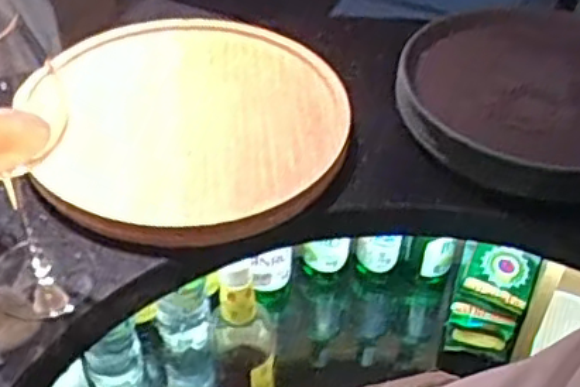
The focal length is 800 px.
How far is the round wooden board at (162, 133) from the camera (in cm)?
70.9
